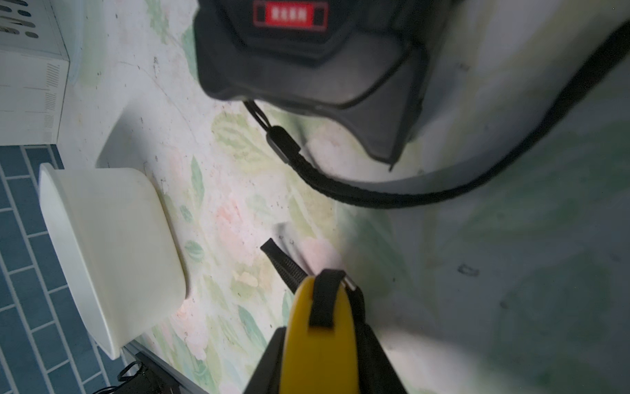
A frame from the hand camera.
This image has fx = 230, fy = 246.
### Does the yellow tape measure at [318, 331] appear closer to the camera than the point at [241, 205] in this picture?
Yes

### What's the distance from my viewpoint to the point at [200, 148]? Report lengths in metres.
About 0.169 metres from the camera.

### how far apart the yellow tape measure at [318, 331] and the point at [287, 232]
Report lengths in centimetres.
~6.4 centimetres

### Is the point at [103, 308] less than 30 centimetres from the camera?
Yes

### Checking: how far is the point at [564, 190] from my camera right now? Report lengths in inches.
The depth is 2.5 inches.

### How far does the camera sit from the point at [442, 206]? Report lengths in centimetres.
That's 8.1 centimetres.

